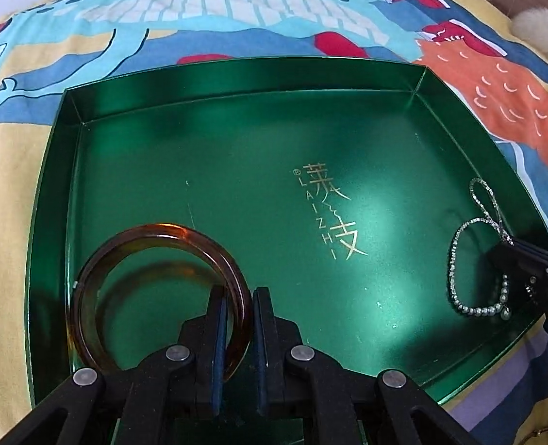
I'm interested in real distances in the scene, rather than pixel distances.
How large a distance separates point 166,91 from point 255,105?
63mm

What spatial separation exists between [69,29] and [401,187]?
0.44m

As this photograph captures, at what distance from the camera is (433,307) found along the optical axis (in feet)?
0.46

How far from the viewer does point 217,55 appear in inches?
9.11

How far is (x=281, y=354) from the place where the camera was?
0.09 m

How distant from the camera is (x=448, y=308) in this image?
14.2 cm

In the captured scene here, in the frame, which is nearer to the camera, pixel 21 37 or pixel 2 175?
pixel 2 175

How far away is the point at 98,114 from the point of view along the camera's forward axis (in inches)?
6.75

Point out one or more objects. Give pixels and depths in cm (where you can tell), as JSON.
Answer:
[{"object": "shallow metallic green tray", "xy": [145, 90], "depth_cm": 17.3}, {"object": "translucent amber bangle", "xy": [155, 255]}]

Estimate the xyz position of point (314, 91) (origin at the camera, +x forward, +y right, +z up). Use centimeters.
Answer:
(21.8, 3.4, 10.2)

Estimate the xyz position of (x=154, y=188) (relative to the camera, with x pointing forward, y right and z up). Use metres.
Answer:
(0.155, -0.065, 0.019)

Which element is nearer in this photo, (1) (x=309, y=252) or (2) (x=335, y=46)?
(1) (x=309, y=252)

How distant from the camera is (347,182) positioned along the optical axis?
176mm

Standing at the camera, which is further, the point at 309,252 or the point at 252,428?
the point at 309,252

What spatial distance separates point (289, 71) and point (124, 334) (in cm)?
19.7

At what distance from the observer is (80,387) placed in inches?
2.24

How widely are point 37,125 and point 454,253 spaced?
0.30 metres

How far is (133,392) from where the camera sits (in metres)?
0.06
